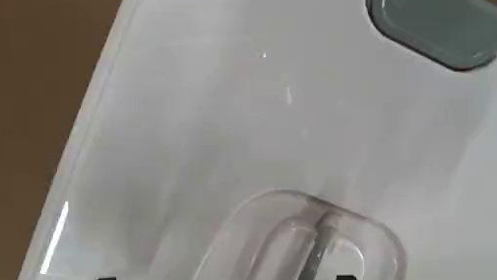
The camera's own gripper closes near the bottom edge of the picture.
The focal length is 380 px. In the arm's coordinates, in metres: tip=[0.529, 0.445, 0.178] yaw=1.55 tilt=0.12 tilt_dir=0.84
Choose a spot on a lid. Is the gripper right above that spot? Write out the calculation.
Lid: at (248, 82)
Where the gripper would land: (229, 263)
Offset right in the picture ≈ 0.009 m
Offset up in the picture ≈ 0.079 m
Picture right, in the arm's axes = (cos(yaw), sin(yaw)) = (cos(1.55), sin(1.55)) = (0.021, 1.000)
Picture up, in the arm's axes = (-sin(yaw), cos(yaw)) = (-1.000, 0.021)
Move = offset right × picture right + offset up × picture up = 0.009 × (0.021, 1.000) + 0.079 × (-1.000, 0.021) = (-0.079, 0.011) m
Goal = tip + move = (0.529, 0.445) + (-0.079, 0.011) = (0.450, 0.456) m
Length of the move = √((-0.079)² + 0.011²) = 0.080 m
Lined up (within 0.02 m)? 0.080 ≥ 0.02, so no
